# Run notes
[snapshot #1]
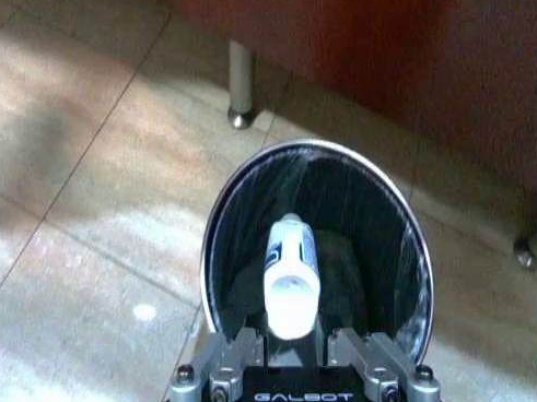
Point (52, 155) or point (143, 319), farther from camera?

point (52, 155)

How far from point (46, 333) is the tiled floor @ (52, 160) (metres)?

0.253 m

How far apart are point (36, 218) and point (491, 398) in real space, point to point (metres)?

0.809 m

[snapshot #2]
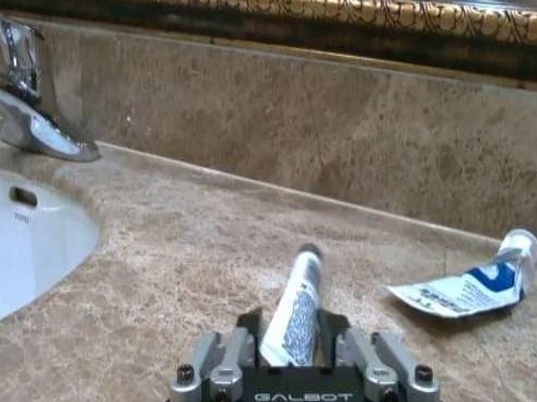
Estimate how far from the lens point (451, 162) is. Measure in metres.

0.392 m

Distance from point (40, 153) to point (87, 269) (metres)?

0.284 m

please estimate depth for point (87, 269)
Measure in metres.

0.259 m

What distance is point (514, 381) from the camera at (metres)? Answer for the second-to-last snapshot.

0.593 m

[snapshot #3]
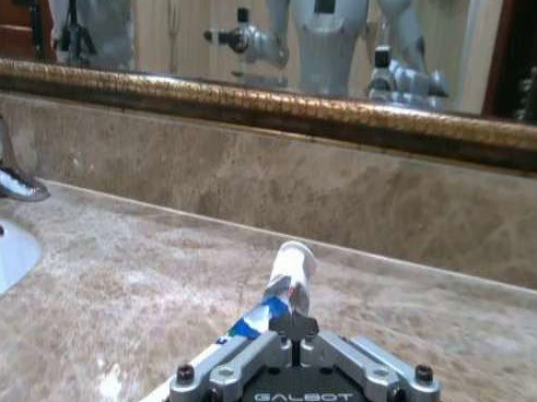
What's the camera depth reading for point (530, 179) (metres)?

0.238 m

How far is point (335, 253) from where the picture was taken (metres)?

0.278 m

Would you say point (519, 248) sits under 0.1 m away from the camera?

no

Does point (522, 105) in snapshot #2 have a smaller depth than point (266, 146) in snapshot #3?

no

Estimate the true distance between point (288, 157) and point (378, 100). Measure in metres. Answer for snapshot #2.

0.119 m

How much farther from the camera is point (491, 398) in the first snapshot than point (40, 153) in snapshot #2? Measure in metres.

0.106 m

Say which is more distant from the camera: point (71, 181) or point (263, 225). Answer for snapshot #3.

point (71, 181)

